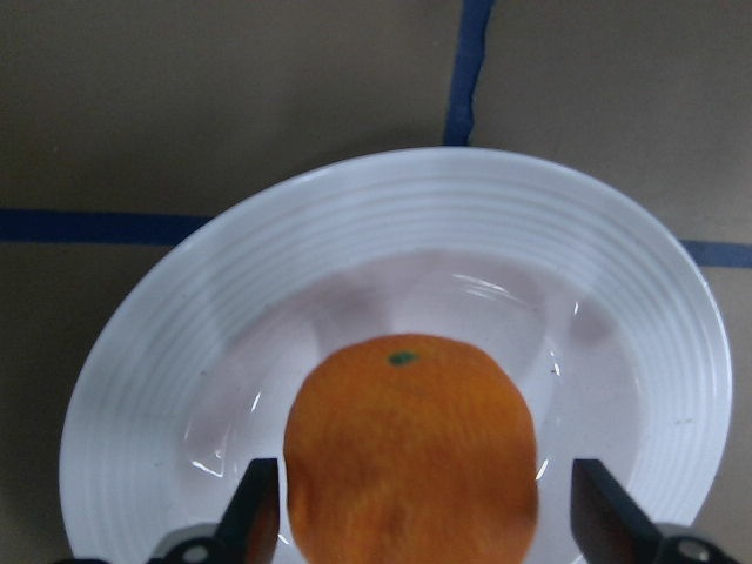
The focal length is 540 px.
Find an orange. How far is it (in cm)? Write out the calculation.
Pixel: (411, 440)
Opposite edges: (284, 449), (535, 449)
Size in pixels = 535 − 284 = 251 px
Real size ≈ 6.8 cm
Depth = focal length × real size ÷ size in pixels = 540 × 6.8 ÷ 251 = 14.6 cm
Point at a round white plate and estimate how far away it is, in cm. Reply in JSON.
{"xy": [508, 253], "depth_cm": 16.0}
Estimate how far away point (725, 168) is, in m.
0.194
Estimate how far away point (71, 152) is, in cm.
15.7
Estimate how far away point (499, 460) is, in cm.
13.6
